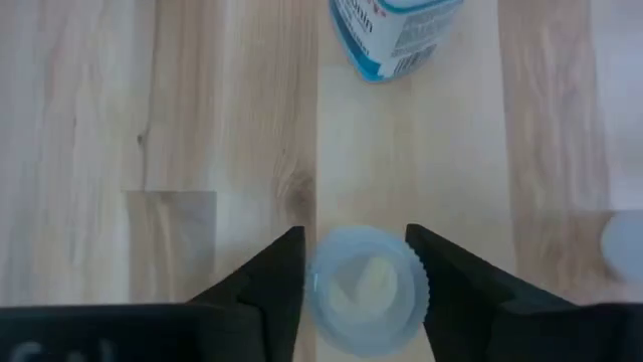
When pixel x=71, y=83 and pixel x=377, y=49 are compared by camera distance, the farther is pixel x=71, y=83.
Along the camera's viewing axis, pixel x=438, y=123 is 150 millimetres out.
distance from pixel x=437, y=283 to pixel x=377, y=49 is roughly 89 millimetres
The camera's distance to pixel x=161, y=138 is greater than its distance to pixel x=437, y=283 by 66 millimetres.
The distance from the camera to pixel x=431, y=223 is 145 millimetres.
